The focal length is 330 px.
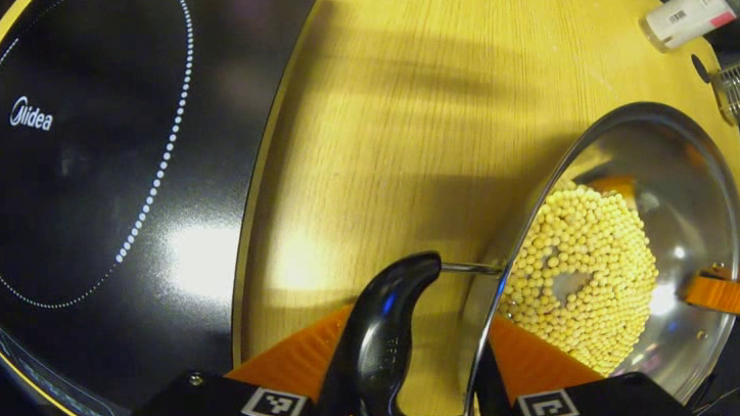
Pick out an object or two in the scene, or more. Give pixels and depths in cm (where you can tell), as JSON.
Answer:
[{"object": "cooktop", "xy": [98, 143]}, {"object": "pot", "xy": [629, 266], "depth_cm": 17.3}, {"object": "worktop", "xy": [424, 92], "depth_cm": 17.5}]

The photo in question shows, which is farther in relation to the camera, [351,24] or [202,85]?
[351,24]

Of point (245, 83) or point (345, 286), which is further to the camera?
point (345, 286)

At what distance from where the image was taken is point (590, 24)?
0.667ft

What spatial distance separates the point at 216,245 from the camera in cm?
11.0

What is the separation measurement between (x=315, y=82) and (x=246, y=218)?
98 mm

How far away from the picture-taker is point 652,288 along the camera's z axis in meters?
0.182

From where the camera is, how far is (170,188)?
107mm

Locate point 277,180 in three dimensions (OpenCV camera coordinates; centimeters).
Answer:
(-4.7, -1.5, 16.1)

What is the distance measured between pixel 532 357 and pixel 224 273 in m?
0.116

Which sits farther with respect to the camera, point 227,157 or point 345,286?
point 345,286

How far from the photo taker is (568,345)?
16.4 cm

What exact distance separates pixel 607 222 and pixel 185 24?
0.907 feet

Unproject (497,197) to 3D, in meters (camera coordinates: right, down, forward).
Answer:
(0.072, -0.006, 0.176)

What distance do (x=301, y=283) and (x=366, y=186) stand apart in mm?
65

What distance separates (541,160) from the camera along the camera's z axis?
0.598 ft

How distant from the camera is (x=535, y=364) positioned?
0.296 ft

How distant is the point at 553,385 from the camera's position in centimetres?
7.4
